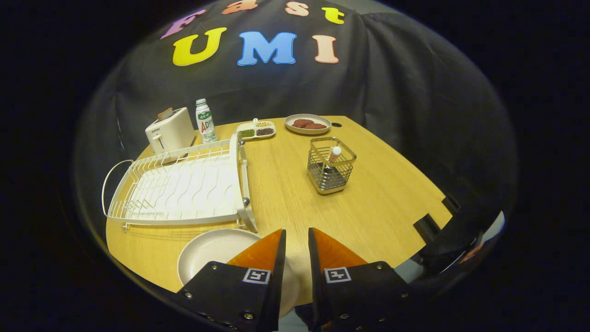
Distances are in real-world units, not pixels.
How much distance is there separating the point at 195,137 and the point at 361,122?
114.1cm

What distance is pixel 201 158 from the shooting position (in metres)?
0.397

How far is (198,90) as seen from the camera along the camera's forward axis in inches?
22.00

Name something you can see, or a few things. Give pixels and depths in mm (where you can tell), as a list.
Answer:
- cream toaster [169,131]
- green label [206,121]: 404 mm
- white dish rack [184,188]: 293 mm
- pale round plate [215,253]: 177 mm
- divided snack tray [256,130]: 563 mm
- wooden table [368,208]: 278 mm

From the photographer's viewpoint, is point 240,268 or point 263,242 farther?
point 263,242

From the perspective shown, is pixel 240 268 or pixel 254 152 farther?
pixel 254 152

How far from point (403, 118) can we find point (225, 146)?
101.0 centimetres

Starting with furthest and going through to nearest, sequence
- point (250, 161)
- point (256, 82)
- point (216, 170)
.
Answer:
point (256, 82)
point (250, 161)
point (216, 170)

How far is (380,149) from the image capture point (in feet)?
1.593

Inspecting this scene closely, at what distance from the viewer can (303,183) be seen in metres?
0.341

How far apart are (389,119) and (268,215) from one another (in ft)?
3.367

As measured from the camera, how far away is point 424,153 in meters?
0.677

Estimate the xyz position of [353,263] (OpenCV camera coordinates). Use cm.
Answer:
(3.6, 6.9, 7.7)

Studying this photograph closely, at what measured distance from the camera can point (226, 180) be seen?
32.3 cm

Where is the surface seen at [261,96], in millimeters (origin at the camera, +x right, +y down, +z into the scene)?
(-213, -497, 742)

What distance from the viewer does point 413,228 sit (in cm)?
22.5

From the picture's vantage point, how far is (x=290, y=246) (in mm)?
214

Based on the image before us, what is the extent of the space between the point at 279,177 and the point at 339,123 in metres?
0.489
